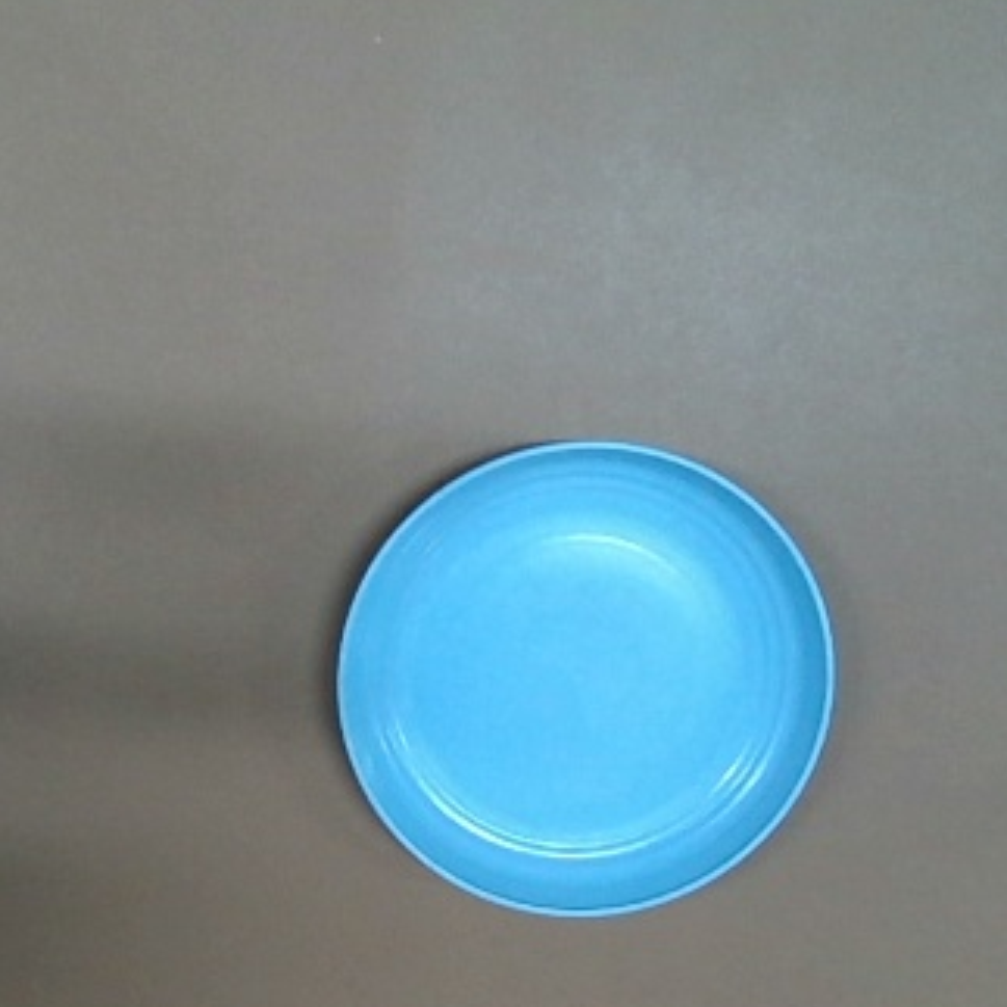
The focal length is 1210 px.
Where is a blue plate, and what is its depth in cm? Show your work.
Pixel: (590, 653)
Opposite edges: (338, 679), (833, 679)
Apparent size = 833 - 338 = 495 px
Physical size ≈ 19.7 cm
Distance = focal length · physical size / apparent size = 1210 · 19.7 / 495 = 48.2 cm
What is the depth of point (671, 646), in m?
0.495
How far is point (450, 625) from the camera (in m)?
0.495
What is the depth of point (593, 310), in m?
0.468
